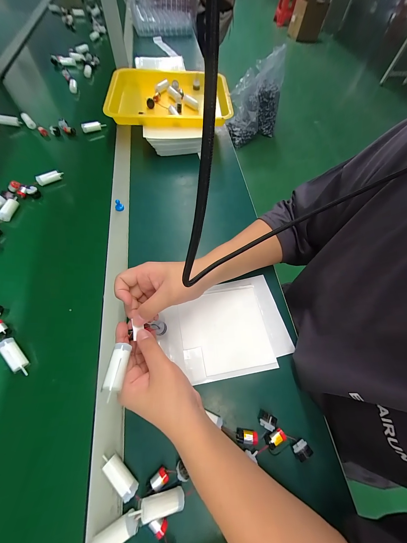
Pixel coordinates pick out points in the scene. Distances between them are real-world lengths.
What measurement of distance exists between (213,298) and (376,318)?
0.762 feet

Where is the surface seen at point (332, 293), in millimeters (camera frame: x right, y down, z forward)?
(186, 32, 294)

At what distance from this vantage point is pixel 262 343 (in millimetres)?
356

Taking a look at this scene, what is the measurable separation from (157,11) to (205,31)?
124.5 cm

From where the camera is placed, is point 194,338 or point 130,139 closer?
point 194,338

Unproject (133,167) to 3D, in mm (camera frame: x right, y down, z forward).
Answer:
(-178, -267, 524)

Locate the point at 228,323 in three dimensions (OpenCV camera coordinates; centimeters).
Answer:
(4.5, 9.3, 36.9)

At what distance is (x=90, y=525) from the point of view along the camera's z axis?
24.0 centimetres

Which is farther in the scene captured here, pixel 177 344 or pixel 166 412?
pixel 177 344

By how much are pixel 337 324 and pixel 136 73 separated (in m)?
0.835

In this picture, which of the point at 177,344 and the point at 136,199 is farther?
the point at 136,199

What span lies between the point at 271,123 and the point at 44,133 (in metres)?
2.096

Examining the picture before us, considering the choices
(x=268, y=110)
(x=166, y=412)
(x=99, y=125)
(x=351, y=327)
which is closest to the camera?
(x=166, y=412)

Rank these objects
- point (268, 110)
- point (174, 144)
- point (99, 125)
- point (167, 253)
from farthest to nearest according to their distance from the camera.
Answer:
point (268, 110), point (99, 125), point (174, 144), point (167, 253)

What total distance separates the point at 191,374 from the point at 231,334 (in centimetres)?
9.4

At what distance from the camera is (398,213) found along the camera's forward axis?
0.215 m

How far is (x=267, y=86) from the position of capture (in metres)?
1.784

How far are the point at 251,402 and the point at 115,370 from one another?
0.215 metres

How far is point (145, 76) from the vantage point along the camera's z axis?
2.050ft

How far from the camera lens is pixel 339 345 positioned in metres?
0.266

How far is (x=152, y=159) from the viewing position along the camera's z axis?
56.4 cm

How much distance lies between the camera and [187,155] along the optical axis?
0.583 meters

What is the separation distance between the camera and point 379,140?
9.97 inches
